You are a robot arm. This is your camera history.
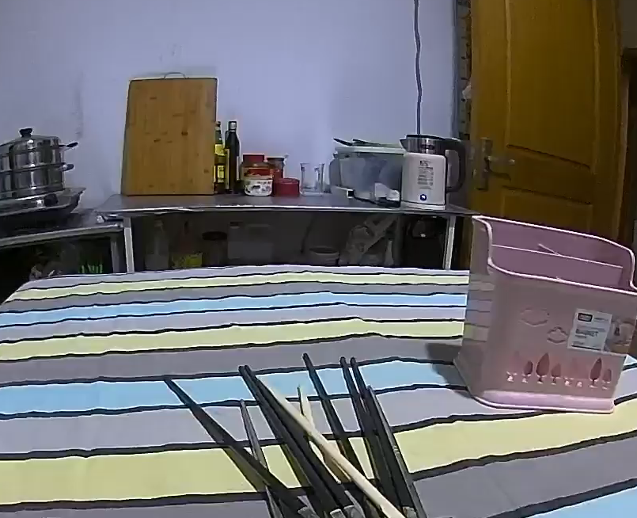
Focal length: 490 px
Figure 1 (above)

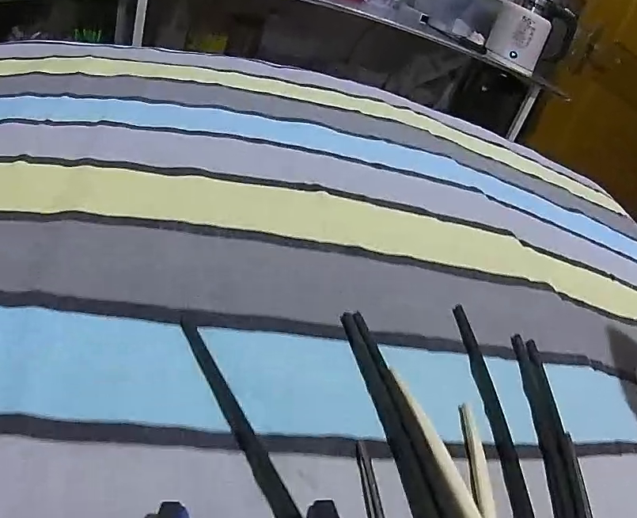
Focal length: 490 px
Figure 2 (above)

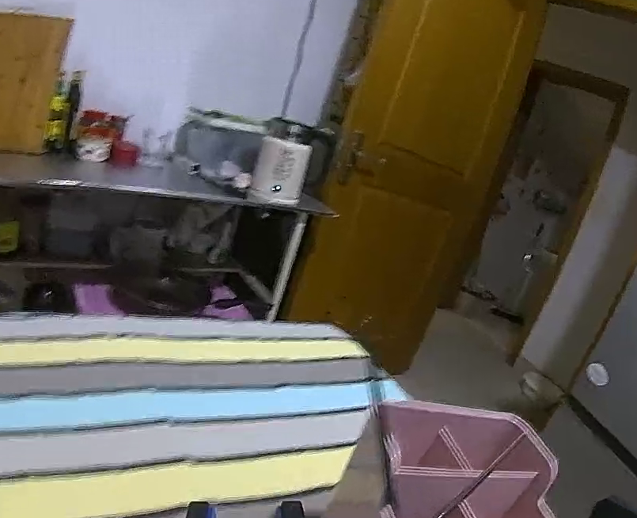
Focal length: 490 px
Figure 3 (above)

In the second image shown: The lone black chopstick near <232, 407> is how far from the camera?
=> Roughly 0.15 metres from the viewpoint.
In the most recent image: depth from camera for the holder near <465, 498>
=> It's roughly 0.29 metres from the lens.
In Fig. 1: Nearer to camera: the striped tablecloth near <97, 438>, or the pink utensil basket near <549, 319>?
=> That's the striped tablecloth.
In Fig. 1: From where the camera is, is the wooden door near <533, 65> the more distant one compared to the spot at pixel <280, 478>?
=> Yes.
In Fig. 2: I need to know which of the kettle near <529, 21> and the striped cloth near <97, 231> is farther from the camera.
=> The farther one is the kettle.
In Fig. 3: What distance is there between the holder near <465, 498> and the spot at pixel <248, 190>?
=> They're about 1.20 metres apart.
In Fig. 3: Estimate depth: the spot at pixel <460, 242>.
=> Maybe 2.12 metres.
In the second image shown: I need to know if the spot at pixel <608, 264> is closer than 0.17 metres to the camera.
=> No.
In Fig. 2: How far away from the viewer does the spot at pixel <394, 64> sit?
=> The camera is 1.45 metres from the spot at pixel <394, 64>.
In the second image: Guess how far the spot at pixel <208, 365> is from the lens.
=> About 0.16 metres.
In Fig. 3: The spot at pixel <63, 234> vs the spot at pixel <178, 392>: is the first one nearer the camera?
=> No.
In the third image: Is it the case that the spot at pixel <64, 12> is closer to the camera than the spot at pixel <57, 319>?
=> No.
